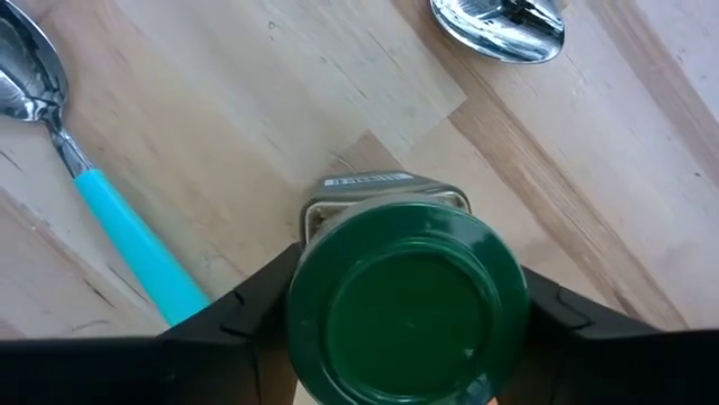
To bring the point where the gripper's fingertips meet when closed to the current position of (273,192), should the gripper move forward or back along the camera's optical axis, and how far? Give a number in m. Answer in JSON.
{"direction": "forward", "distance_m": 0.056}

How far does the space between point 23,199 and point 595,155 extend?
0.261m

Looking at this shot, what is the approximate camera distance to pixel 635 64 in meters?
0.171

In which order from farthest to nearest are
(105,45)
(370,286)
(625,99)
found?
(625,99), (105,45), (370,286)

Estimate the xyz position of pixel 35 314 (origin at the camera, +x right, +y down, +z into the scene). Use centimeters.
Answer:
(-14.5, 5.1, 16.4)

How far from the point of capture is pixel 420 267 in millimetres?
68

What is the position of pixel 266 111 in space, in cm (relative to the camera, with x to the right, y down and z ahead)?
(-4.0, -3.9, 16.0)

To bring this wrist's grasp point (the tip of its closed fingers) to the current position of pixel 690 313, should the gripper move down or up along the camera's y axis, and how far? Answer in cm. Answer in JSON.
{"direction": "down", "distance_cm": 4.1}

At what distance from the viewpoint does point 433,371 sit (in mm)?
70

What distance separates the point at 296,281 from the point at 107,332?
15.0cm

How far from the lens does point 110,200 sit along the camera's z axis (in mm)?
150

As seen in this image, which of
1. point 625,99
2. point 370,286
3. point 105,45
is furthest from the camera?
point 625,99

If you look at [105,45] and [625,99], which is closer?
[105,45]

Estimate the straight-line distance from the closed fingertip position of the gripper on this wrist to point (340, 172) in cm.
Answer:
6.7

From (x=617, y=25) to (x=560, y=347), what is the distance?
6.70 inches

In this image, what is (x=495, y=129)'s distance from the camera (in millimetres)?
170

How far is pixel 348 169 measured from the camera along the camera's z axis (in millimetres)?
166

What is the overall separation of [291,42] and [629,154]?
169mm

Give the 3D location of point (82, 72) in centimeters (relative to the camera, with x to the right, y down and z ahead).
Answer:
(-11.5, -5.3, 15.2)

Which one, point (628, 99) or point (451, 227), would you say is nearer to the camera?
point (451, 227)

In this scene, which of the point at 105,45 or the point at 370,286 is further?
the point at 105,45

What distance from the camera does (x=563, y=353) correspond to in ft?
0.212

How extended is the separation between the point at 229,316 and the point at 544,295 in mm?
61

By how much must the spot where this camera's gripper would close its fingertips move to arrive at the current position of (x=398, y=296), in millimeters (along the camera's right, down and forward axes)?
(-3, -1, -41)

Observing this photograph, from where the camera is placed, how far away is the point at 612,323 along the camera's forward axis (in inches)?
2.47

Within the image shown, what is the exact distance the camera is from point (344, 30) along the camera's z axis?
15.8cm

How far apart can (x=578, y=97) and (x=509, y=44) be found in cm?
5.3
